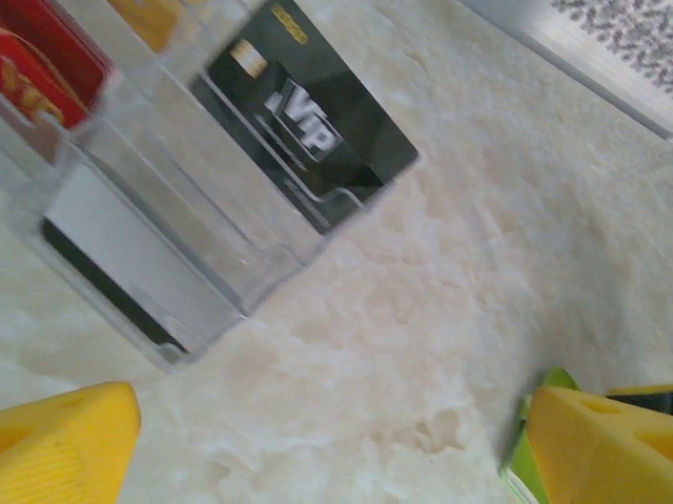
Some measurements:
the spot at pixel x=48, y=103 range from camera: 16.0 cm
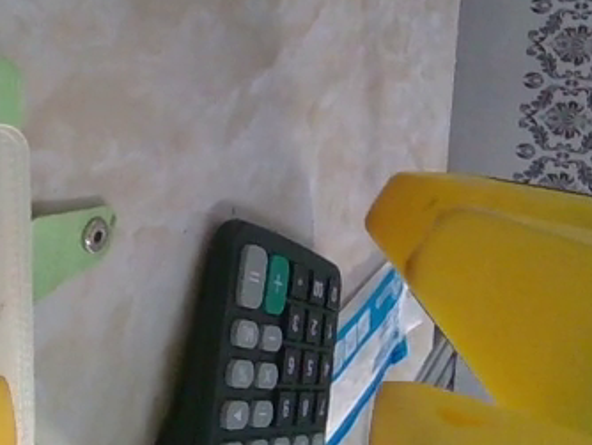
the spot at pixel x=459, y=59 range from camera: 59.0 cm
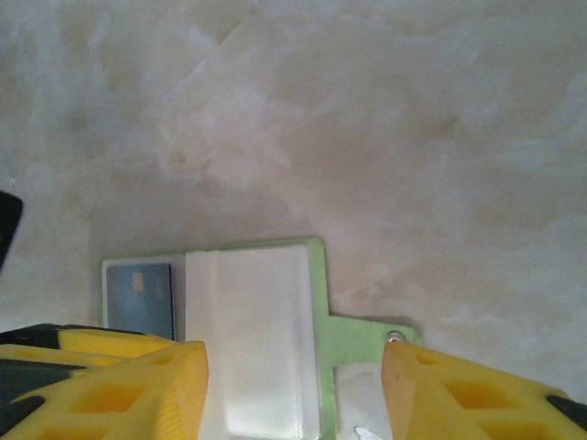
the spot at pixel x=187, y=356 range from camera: 8.0 cm
